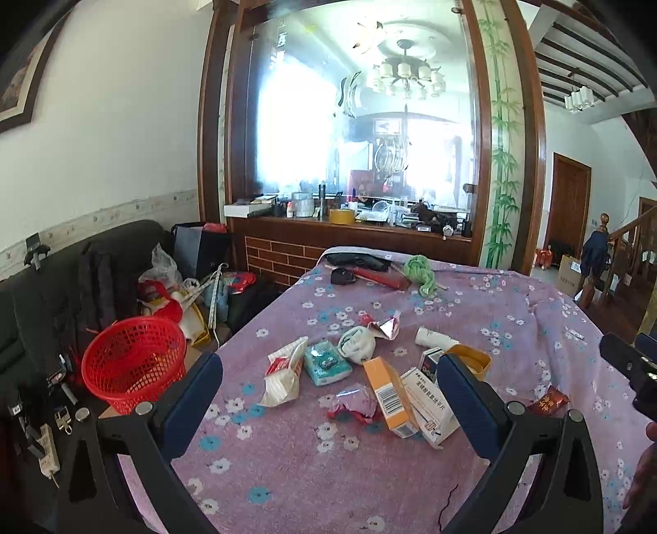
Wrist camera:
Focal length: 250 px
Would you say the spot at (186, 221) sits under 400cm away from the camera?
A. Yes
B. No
A.
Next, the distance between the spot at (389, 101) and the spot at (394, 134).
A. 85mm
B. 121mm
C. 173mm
C.
